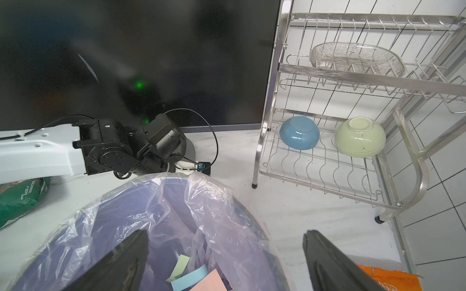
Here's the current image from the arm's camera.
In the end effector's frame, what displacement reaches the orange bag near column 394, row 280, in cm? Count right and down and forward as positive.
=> (32.7, 27.4, 11.5)
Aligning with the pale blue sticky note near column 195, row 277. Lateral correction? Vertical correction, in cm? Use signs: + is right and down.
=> (-5.3, 21.1)
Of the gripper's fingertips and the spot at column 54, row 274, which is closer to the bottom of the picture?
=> the spot at column 54, row 274
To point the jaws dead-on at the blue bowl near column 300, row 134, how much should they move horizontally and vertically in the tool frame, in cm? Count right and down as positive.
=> (21.2, 9.9)
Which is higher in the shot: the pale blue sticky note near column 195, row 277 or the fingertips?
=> the fingertips
